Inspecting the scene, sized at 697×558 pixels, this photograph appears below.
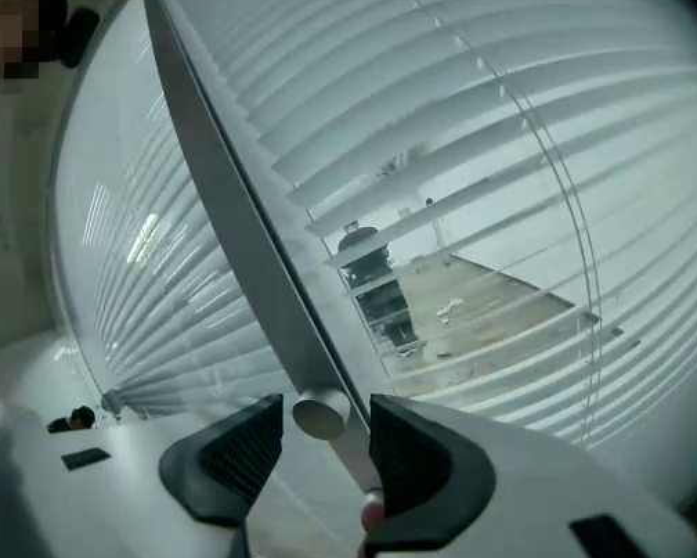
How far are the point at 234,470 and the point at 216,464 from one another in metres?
0.012

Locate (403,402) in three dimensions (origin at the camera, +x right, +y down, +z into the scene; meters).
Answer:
(0.025, 0.053, 0.081)

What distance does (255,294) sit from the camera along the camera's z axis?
10.3cm

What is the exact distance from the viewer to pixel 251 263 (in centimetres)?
9.7

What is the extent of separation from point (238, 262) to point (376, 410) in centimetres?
10.1

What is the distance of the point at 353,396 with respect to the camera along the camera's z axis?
100mm

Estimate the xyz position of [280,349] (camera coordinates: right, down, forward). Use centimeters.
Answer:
(-3.6, 3.8, 10.4)

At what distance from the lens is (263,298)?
4.02 inches

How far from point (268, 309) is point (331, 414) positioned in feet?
0.204

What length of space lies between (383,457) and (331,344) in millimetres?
59

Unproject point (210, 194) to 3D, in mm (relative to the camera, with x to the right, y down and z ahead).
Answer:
(-80, -51, 104)

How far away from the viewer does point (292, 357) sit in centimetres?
10.3

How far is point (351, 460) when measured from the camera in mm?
96

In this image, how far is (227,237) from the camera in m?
0.104

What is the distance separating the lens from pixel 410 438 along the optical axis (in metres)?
0.061

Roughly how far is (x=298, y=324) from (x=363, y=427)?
6.4 centimetres

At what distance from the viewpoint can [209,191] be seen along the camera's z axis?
103 mm
